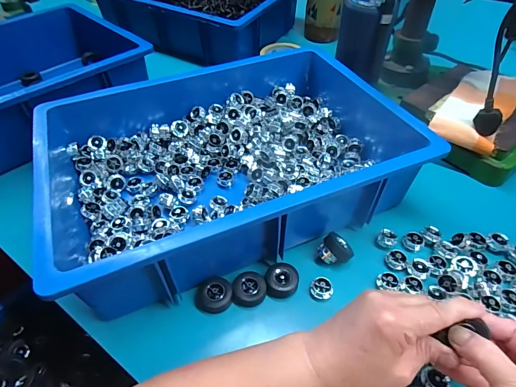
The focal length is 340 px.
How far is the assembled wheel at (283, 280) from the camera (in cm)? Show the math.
Opposite edges: (281, 262), (281, 299)
Actual span ≈ 4.2 cm
Apparent span = 299 - 262 = 37 px
Depth = focal length * actual span / apparent span = 340 * 4.2 / 37 = 38.6 cm
